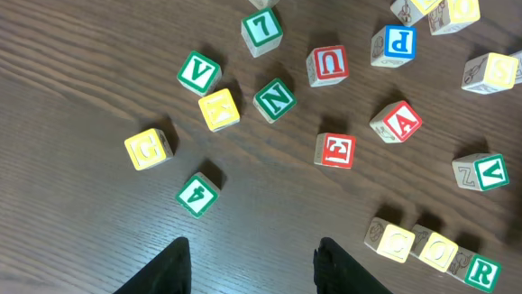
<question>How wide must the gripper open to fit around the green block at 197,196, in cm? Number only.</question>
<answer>2.9</answer>
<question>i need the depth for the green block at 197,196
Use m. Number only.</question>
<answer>0.266</answer>
